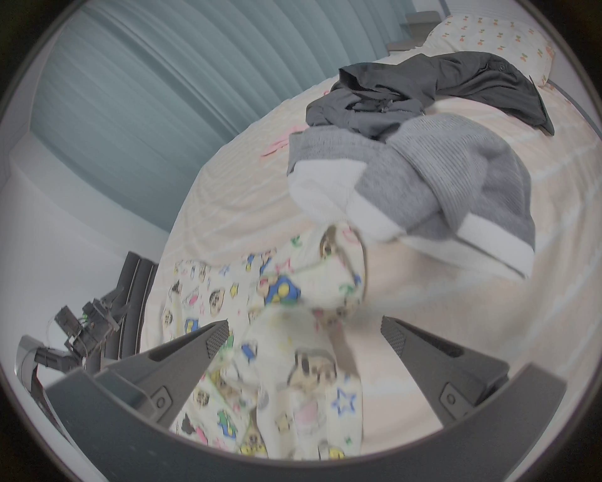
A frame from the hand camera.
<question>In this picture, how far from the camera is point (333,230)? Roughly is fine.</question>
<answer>6 in.</answer>
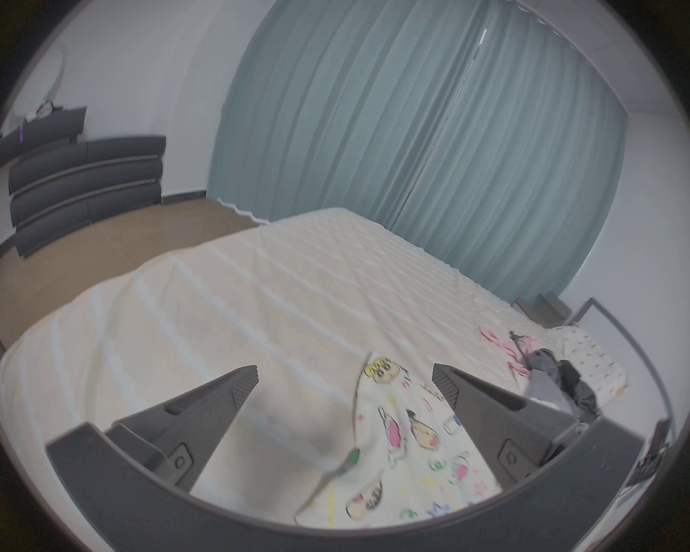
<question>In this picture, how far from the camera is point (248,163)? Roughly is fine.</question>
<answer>49 in.</answer>
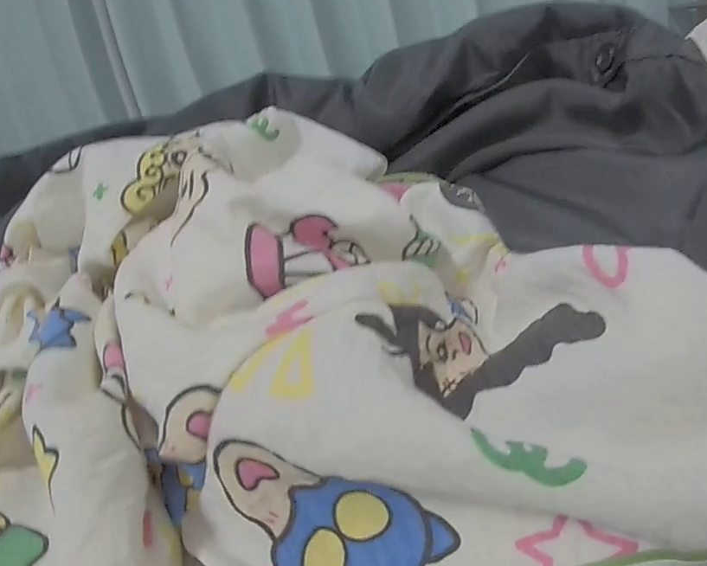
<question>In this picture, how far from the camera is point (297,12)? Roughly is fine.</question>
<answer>45 in.</answer>
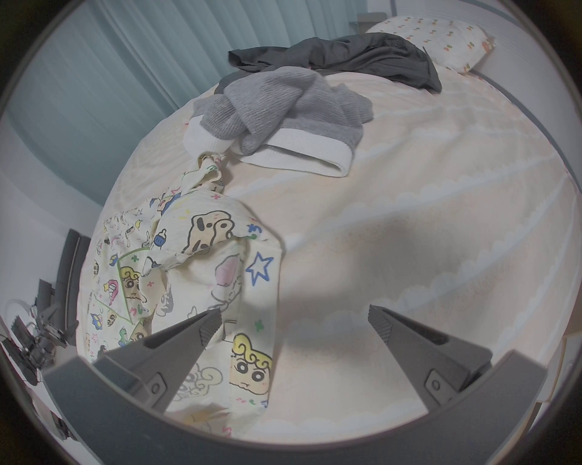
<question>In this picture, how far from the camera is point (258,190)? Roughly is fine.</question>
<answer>6 in.</answer>
